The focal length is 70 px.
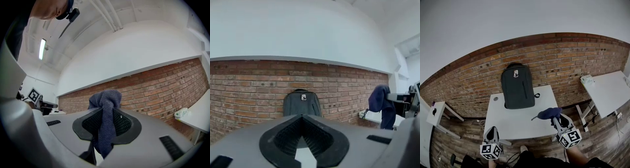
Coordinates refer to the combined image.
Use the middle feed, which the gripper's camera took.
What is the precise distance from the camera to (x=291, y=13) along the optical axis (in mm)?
561

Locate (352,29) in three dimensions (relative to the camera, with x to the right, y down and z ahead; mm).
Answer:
(590, -782, 901)

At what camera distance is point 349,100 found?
92.0 cm

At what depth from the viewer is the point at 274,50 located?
492mm

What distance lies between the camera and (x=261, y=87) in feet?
1.825

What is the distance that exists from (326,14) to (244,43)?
997 millimetres

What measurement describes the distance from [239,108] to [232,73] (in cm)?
36.2

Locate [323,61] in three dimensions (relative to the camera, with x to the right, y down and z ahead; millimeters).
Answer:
(92, -219, 725)

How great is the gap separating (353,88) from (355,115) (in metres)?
0.380

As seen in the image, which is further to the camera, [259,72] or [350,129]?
[259,72]

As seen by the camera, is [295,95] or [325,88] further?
[325,88]

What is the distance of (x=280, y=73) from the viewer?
0.636 m

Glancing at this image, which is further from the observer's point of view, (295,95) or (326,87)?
(326,87)

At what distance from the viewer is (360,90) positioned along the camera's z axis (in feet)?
3.343

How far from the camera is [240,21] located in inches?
13.65

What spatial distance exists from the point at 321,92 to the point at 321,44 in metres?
0.485

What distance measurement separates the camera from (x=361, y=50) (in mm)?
910
